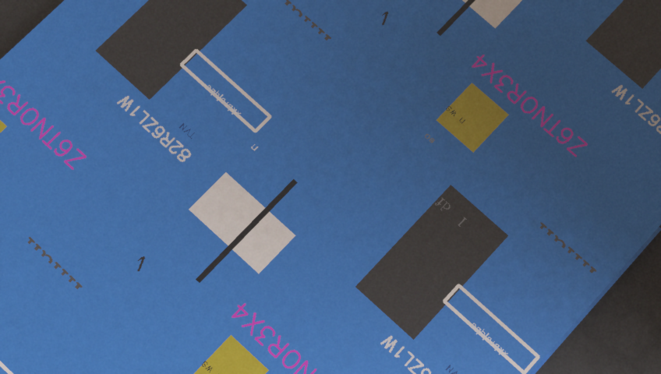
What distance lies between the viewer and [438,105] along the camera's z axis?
0.37m

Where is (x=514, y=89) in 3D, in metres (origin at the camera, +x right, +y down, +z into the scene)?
(0.049, -0.026, 0.370)

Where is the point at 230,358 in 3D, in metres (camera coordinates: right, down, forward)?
(-0.025, 0.042, 0.346)

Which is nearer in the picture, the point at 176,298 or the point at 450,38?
the point at 176,298

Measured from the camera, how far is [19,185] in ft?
1.17

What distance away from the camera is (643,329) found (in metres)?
0.37

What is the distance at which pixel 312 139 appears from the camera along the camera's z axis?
36.3 cm

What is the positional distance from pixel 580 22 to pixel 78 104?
0.14 meters

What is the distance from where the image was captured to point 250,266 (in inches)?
13.90

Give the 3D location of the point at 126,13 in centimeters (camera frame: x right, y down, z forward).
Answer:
(-5.4, -4.6, 37.0)

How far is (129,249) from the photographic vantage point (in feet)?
1.16

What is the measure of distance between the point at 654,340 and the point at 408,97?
3.57 inches

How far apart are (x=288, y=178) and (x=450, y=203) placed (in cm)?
4.2

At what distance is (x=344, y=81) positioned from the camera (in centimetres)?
36.8

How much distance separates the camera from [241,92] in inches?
14.40

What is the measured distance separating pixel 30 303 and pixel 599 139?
0.497ft

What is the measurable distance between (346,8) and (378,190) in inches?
2.01

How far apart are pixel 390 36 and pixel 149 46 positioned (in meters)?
0.06

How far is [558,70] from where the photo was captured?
0.37 meters
